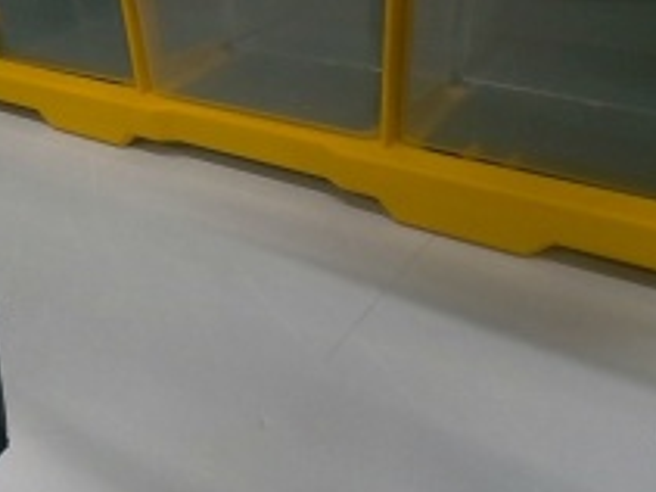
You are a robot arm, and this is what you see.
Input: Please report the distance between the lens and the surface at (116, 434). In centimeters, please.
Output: 17.6 cm
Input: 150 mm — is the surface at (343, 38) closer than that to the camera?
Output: no
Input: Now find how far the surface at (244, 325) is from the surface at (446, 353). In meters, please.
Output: 0.063 m
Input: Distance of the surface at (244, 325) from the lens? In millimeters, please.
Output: 212 mm
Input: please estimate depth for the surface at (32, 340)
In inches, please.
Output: 8.1 in
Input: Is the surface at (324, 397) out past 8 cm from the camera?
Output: yes
